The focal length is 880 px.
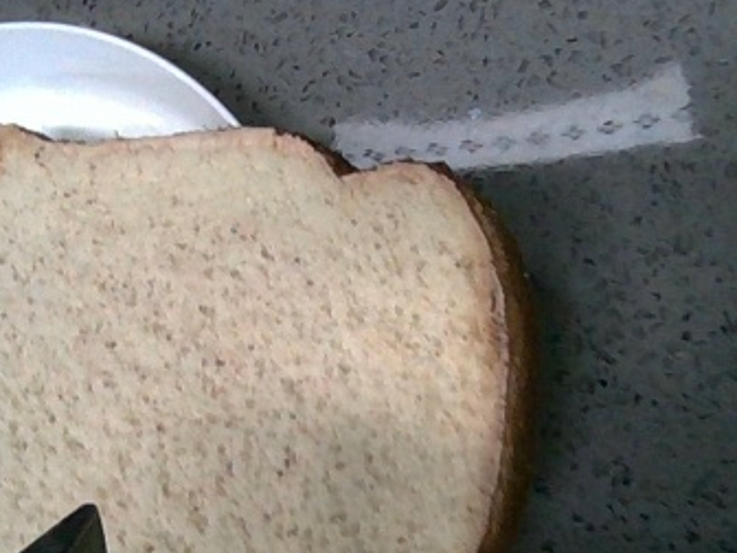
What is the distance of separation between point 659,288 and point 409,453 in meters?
0.061

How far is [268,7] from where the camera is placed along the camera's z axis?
0.205m

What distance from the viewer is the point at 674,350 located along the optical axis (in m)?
0.158

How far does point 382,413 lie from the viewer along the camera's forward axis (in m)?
0.136

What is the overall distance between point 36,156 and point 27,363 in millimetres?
44

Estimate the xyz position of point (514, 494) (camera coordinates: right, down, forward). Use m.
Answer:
(0.022, 0.032, 0.127)

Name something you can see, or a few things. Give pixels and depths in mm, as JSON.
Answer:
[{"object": "bread", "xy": [227, 433], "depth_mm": 149}]

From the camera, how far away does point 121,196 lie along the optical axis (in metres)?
0.171

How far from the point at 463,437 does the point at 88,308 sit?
0.271ft

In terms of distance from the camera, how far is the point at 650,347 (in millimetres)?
159

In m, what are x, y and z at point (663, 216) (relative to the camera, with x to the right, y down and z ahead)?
(0.055, -0.011, 0.164)

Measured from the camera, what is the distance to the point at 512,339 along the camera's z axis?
127mm

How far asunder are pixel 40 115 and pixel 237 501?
0.113 m

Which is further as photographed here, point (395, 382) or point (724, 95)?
point (724, 95)

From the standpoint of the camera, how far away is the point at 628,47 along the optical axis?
0.174 metres

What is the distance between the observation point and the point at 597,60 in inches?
6.90

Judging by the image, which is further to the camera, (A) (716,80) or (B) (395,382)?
(A) (716,80)
